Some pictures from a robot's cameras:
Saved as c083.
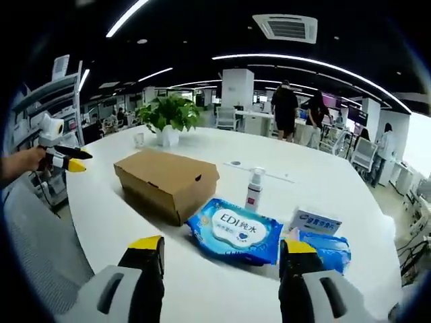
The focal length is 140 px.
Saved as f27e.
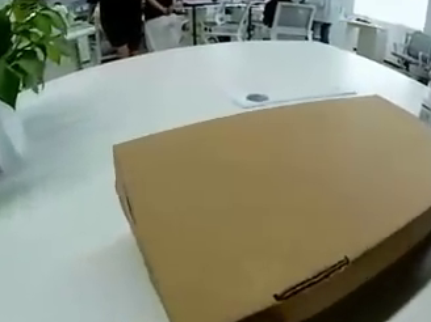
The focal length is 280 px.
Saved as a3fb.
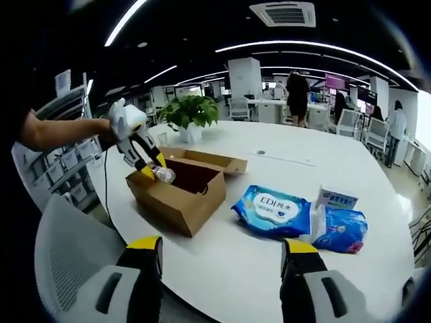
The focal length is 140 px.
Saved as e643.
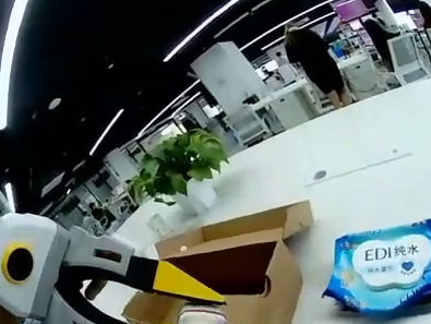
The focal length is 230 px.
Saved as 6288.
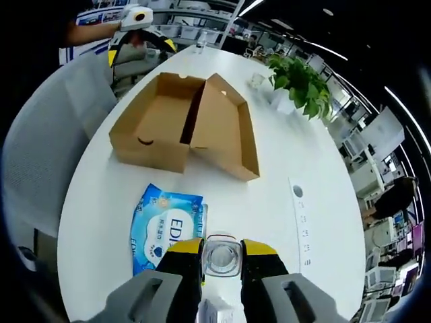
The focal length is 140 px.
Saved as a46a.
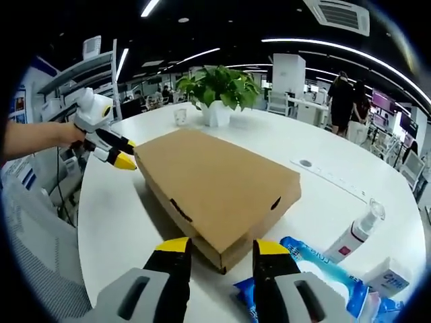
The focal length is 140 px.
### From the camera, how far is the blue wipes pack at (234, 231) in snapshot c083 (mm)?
About 248 mm.

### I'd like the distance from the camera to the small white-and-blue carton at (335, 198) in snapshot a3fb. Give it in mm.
About 270 mm.

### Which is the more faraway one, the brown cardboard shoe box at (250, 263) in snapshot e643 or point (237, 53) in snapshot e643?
Point (237, 53) in snapshot e643.

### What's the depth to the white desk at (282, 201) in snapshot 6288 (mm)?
About 343 mm.

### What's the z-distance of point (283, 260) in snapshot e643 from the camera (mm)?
About 270 mm.

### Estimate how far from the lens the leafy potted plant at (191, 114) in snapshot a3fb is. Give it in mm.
About 740 mm.

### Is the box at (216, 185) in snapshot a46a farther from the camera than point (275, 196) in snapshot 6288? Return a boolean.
False

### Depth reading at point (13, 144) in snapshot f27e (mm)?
About 377 mm.

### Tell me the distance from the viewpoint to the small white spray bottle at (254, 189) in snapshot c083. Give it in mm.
About 286 mm.

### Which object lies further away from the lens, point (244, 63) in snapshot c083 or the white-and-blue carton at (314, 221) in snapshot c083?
Point (244, 63) in snapshot c083.

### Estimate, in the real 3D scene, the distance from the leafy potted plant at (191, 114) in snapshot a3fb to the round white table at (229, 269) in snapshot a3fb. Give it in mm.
About 751 mm.

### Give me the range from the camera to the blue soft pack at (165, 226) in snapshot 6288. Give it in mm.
About 200 mm.

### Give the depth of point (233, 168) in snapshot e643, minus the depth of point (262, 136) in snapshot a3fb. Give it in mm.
308 mm.

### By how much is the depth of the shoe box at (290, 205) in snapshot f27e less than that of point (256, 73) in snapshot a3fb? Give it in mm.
4429 mm.

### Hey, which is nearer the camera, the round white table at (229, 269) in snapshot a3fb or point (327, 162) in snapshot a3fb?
The round white table at (229, 269) in snapshot a3fb.

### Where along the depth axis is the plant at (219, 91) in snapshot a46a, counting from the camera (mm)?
About 521 mm.

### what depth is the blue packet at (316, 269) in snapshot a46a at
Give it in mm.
About 114 mm.

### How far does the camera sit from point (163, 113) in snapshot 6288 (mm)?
About 360 mm.

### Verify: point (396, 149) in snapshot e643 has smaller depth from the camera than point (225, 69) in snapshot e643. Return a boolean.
True

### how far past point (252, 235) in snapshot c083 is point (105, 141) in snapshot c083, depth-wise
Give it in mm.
About 791 mm.

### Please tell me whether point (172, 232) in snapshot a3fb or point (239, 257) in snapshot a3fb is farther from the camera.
Point (172, 232) in snapshot a3fb.

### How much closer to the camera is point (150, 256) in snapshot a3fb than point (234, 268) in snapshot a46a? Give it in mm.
89 mm.

